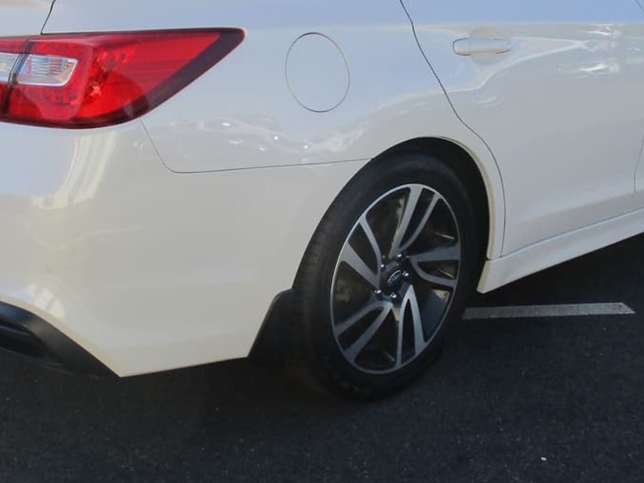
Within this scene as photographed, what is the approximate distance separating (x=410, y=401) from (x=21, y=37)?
5.46ft

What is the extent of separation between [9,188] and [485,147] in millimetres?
1445

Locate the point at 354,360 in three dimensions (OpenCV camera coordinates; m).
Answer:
(0.09, 0.35, 2.99)

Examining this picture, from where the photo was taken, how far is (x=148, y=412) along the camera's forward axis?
3059 millimetres

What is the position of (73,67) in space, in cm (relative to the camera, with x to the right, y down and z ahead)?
(-57, -40, 222)

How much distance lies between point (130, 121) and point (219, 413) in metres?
1.16

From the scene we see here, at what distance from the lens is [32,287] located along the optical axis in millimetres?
2305

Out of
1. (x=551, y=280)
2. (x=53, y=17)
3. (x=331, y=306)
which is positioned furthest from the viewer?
(x=551, y=280)

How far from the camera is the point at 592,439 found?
9.98ft

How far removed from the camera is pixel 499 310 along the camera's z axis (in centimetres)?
391

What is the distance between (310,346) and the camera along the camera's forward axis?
280 cm

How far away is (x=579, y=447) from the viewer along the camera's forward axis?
3.00 m

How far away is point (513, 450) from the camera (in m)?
2.96

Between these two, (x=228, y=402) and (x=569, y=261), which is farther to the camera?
(x=569, y=261)

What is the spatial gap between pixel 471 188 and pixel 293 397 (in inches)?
34.0

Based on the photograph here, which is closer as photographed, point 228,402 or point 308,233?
point 308,233

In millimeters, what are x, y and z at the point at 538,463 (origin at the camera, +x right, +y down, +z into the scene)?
(606, 622, 2907)

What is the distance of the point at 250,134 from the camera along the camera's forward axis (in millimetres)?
2403

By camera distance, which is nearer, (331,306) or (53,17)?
(53,17)

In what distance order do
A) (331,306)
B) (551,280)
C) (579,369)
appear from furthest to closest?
(551,280) → (579,369) → (331,306)

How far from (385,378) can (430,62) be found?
977mm

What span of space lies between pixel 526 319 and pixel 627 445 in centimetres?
88

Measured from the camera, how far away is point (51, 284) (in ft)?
7.53
